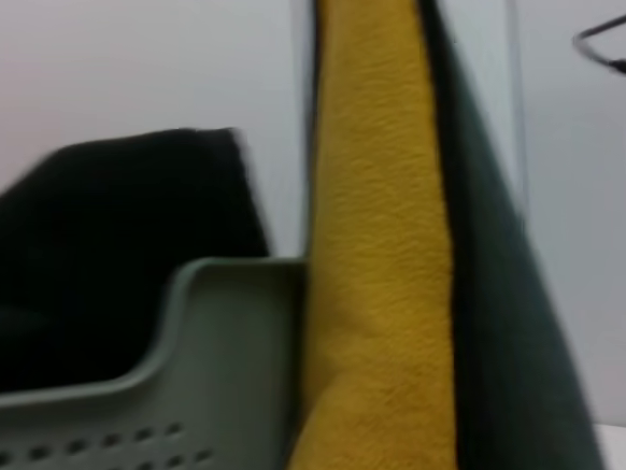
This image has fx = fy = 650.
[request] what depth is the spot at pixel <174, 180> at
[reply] The range from the camera to the spot at pixel <174, 180> is 194mm.
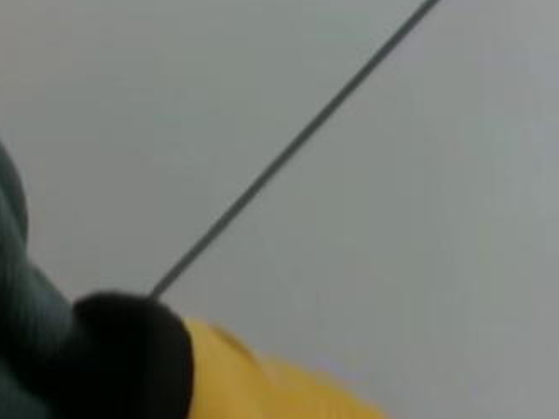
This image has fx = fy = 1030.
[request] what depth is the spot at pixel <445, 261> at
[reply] The range from the camera to the spot at pixel <445, 261> is 408mm.
